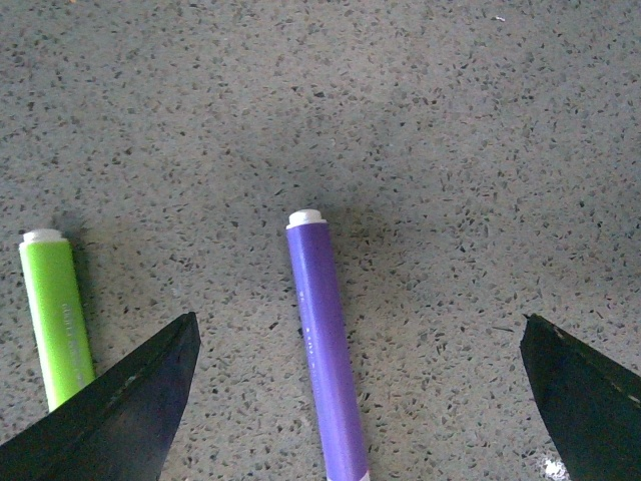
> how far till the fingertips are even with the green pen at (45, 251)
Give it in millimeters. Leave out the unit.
46
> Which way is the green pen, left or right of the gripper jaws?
left
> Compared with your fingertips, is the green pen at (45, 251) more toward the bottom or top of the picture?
top
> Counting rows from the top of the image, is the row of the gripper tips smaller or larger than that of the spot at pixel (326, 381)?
smaller
